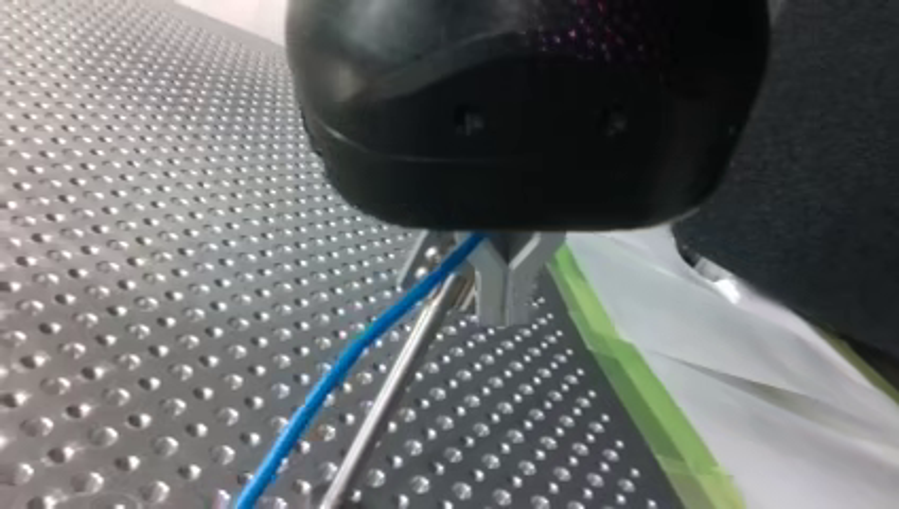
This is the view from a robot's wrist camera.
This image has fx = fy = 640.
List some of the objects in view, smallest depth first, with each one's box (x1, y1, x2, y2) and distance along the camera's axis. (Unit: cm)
green tape: [549, 246, 744, 509], 38.6 cm
white plastic sheet: [568, 229, 899, 509], 49.9 cm
green tape: [816, 329, 899, 405], 73.2 cm

